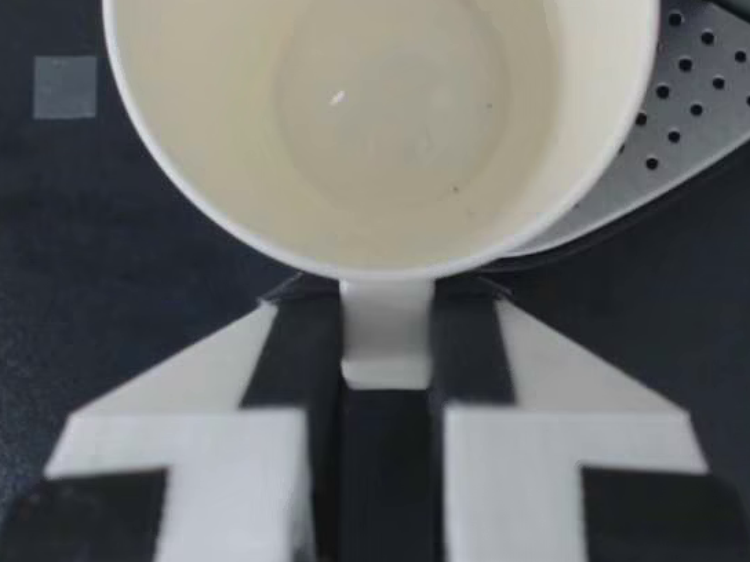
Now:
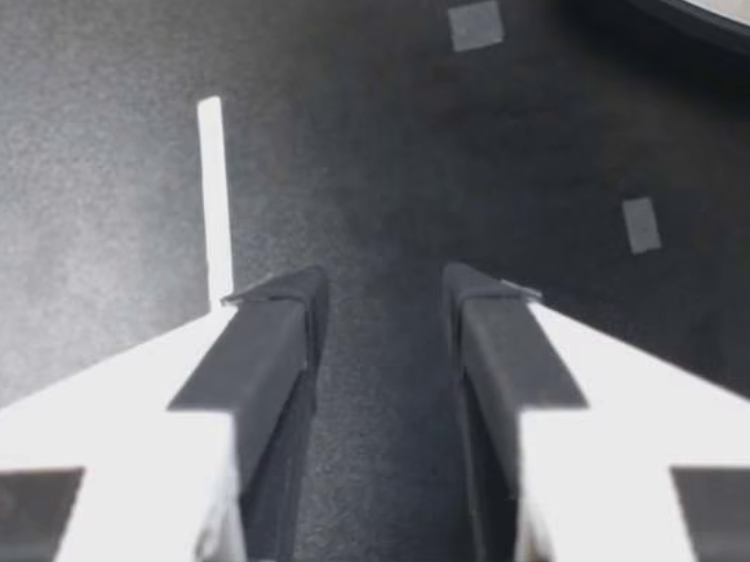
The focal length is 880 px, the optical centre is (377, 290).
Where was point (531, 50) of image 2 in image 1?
[126, 138]
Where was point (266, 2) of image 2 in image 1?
out of view
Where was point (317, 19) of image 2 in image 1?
out of view
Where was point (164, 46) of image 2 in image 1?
out of view
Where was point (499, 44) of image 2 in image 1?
[89, 119]
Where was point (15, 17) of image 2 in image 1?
out of view
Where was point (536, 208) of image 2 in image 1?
[90, 350]
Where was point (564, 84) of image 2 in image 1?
[156, 193]
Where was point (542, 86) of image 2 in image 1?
[129, 189]
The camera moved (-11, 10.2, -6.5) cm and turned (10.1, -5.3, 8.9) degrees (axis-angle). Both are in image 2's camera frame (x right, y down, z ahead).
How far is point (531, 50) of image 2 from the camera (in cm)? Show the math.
In image 1: (126, 138)
Lens distortion: small
Without the rotation = (126, 138) rotated by (-10.1, 5.3, -8.9) degrees = (206, 329)
Parallax in x = 206 − 531 = -325 px
Pixels from centre = 206 − 377 = -171 px
Depth = (focal length × move right − pixels from centre × move ahead) ÷ parallax = (880 × (-11) − (-171) × (-6.5)) ÷ (-325) = (-9680 − 1111.5) ÷ (-325) = -10791.5 ÷ (-325) = 33.2 cm
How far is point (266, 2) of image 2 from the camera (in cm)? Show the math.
In image 1: out of view, so can't triangulate
Depth ≈ 35.3 cm
